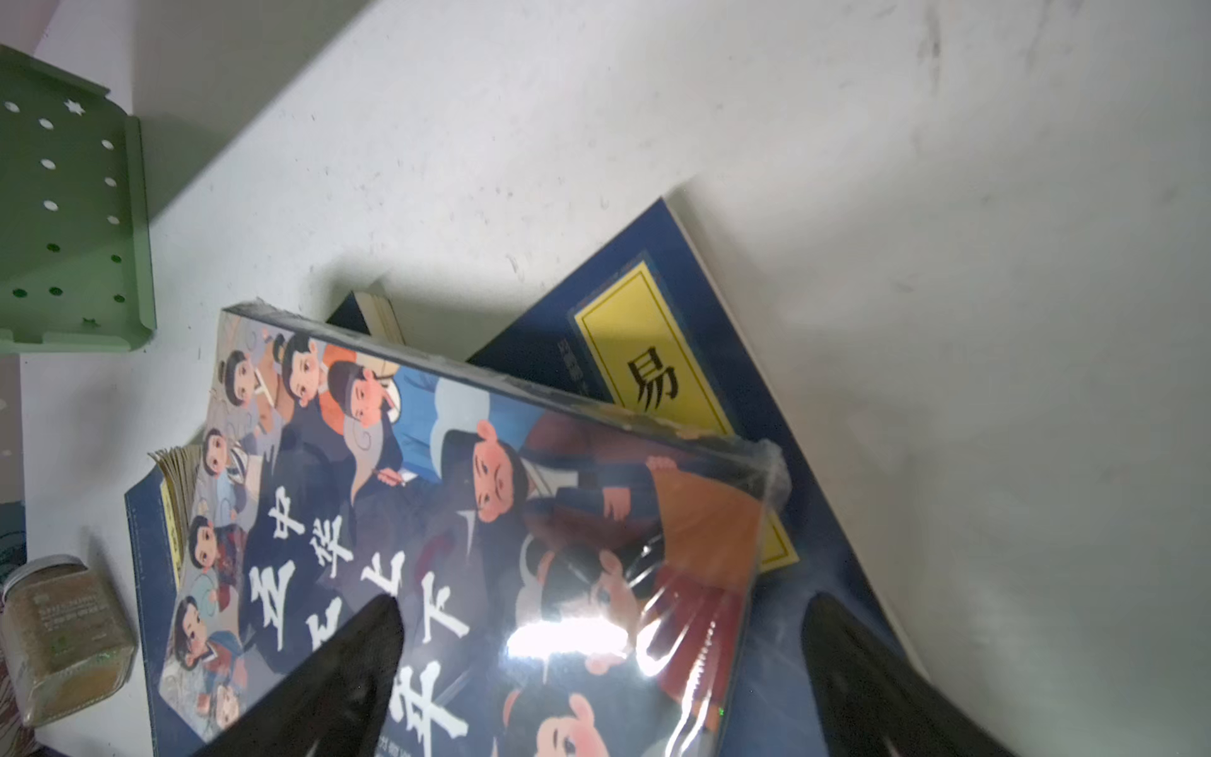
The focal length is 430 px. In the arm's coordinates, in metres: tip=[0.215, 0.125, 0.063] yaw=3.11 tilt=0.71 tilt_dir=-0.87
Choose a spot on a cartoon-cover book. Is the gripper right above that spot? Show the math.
Cartoon-cover book: pixel (552, 527)
Spot straight below the gripper: (623, 591)
Gap right in the picture ≈ -0.021 m
Gap up in the picture ≈ 0.012 m
Picture right, in the arm's axes = (cos(yaw), sin(yaw)) = (cos(3.11), sin(3.11)) = (-1.000, 0.032)
Picture up, in the arm's axes = (-sin(yaw), cos(yaw)) = (-0.032, -1.000)
Move = gap right * picture right + gap up * picture up = -0.021 * (-1.000, 0.032) + 0.012 * (-0.032, -1.000) = (0.021, -0.013) m
New position = tip + move = (0.215, 0.125) + (0.021, -0.013) = (0.236, 0.112) m
Length of the move = sqrt(0.021^2 + (-0.013)^2) = 0.025 m
Lined up (within 0.02 m)? 0.025 >= 0.02, so no
